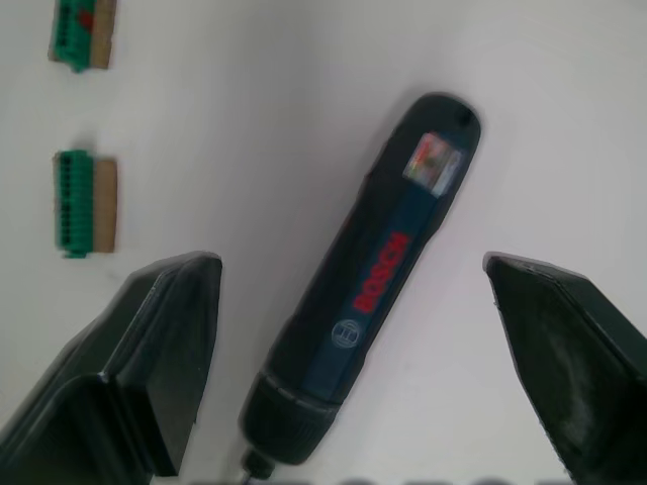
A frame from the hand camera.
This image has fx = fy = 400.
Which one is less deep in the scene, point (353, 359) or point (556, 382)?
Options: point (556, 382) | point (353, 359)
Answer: point (556, 382)
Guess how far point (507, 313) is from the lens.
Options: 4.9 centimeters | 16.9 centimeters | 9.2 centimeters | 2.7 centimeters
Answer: 9.2 centimeters
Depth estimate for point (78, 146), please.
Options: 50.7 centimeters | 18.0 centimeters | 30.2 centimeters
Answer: 18.0 centimeters
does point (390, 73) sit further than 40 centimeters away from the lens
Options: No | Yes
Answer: No
